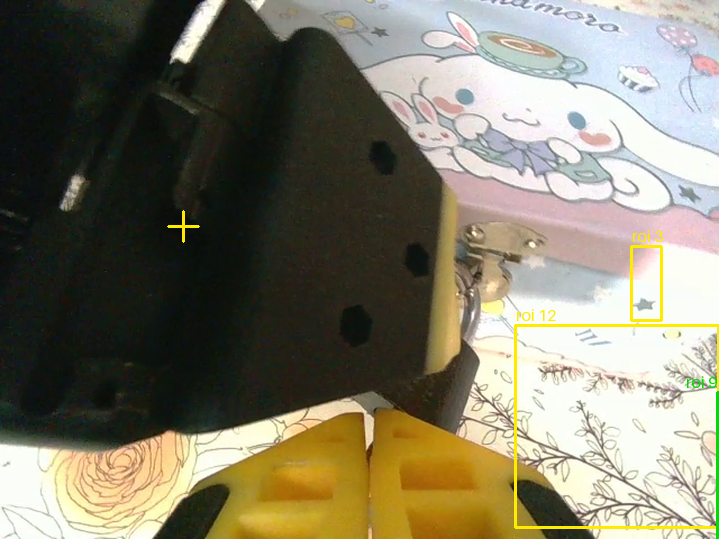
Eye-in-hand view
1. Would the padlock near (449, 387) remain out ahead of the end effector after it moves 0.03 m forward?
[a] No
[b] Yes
a
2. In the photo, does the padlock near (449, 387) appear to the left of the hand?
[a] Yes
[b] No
b
